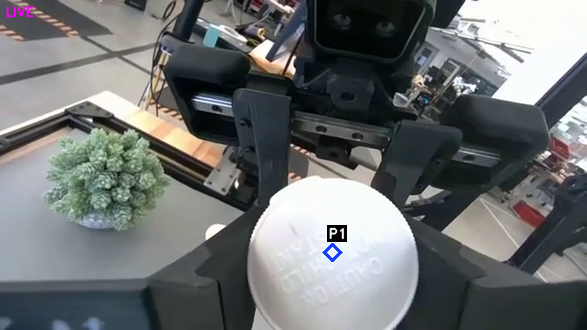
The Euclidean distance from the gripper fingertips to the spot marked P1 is 3.7 cm.
